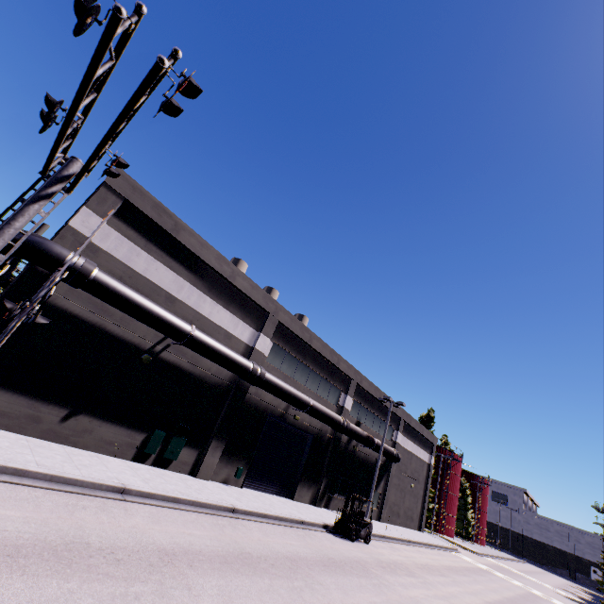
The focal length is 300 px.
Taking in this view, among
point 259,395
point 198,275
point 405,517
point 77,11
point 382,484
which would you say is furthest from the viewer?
point 405,517

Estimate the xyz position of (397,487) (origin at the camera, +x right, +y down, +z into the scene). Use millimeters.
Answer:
(10219, 19784, 32219)

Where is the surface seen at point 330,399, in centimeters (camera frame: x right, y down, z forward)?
(235, 798, 2467)

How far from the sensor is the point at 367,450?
92.4 feet

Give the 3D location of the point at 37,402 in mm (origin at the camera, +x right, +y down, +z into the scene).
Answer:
(-10005, 3799, 11414)

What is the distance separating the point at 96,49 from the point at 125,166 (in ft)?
12.6

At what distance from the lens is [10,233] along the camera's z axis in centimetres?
919

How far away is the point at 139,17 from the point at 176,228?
10.5 meters

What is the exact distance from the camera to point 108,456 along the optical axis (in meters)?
13.0

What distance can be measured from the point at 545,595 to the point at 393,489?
14373mm

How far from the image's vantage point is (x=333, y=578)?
10.3m

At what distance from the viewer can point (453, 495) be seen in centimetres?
4991

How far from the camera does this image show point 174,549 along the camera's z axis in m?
7.74

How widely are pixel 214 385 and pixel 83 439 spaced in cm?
615

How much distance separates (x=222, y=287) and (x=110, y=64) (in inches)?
467

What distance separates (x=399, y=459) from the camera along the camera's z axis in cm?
2973

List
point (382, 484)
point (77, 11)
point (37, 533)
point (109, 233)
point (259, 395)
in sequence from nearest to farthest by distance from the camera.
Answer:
1. point (77, 11)
2. point (37, 533)
3. point (109, 233)
4. point (259, 395)
5. point (382, 484)

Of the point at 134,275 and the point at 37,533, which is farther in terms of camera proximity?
the point at 134,275

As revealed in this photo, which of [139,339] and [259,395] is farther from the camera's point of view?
[259,395]

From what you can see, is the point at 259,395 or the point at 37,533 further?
the point at 259,395

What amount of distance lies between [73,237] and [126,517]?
10420 millimetres

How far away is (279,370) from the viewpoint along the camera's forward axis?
20.5 meters

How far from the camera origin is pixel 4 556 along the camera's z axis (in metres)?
5.11
